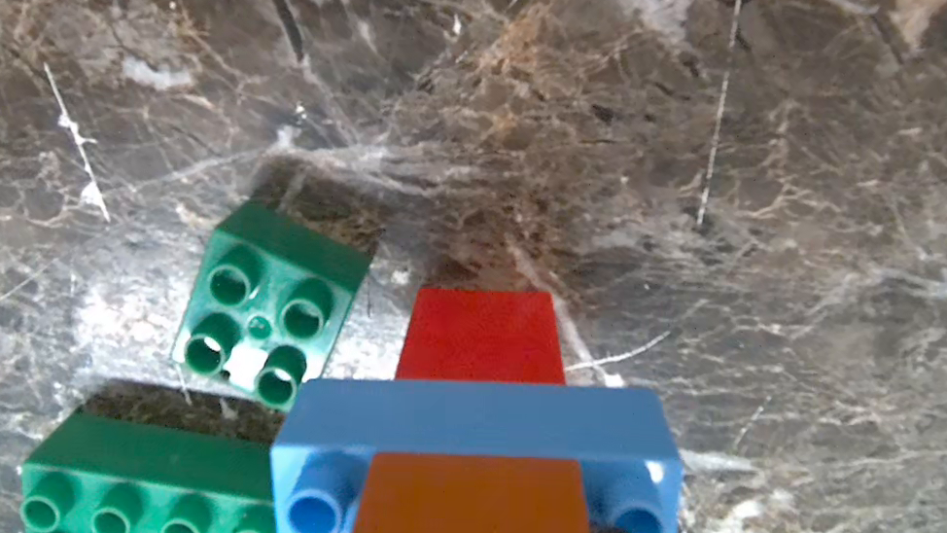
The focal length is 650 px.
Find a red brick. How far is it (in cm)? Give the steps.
Position in the image: (481, 338)
Endpoints: (407, 333), (558, 338)
Apparent size = √((558 − 407)² + (338 − 333)²) = 151 px
Real size ≈ 3.2 cm
Depth = focal length × real size / apparent size = 650 × 3.2 / 151 = 13.8 cm
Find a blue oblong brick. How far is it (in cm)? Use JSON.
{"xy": [474, 426], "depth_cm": 10.7}
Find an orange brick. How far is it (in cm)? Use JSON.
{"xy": [474, 505], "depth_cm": 9.1}
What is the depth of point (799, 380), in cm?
15.9
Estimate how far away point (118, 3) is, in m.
0.142
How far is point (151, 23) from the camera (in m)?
0.143
